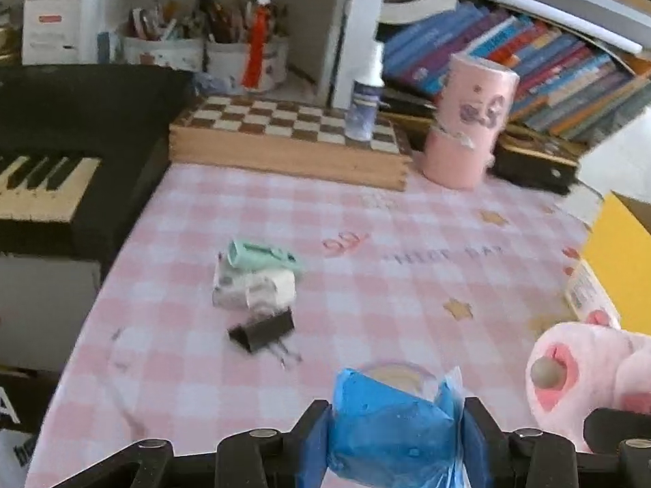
Which direction, right or left as seen in the image, should the black binder clip be nudged to get it farther from the blue plastic-wrapped packet at (389, 442)?
A: left B: right
Answer:
A: left
If the camera fired its flash, would the white eraser-like block at (254, 287) catch less of that light than the pink cylinder at (469, 121)?
A: no B: yes
Answer:
A: no
Which way, left or right, should the view swing so the shot moves off the spray bottle at (367, 93) and onto the black binder clip?
A: right B: left
Answer:
B: left
Considering only the black binder clip and the blue plastic-wrapped packet at (389, 442), is the blue plastic-wrapped packet at (389, 442) in the background or the foreground?
A: the foreground B: the background
Answer:
A: the foreground
Making a collage where they overlap and the real depth order is kept, which of the pink cylinder at (469, 121) or the black binder clip goes behind?
A: the black binder clip B: the pink cylinder
Answer:
B: the pink cylinder
